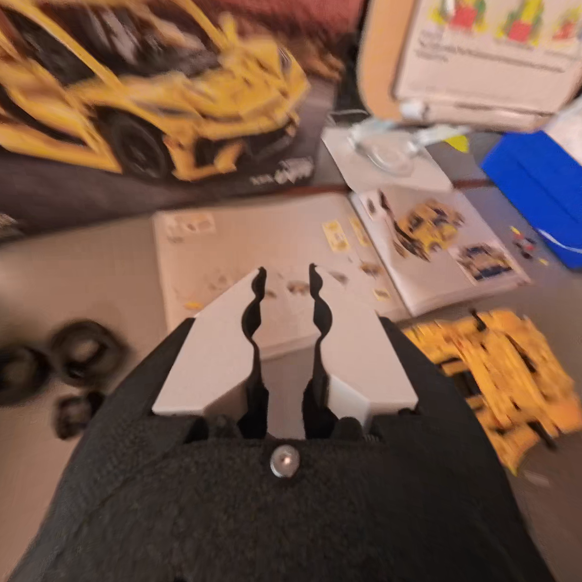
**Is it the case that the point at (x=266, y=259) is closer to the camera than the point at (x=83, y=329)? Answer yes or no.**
No

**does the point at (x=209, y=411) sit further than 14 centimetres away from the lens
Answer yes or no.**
No

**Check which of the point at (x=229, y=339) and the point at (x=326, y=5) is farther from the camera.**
The point at (x=326, y=5)

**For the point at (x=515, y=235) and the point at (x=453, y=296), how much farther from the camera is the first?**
11.2 centimetres

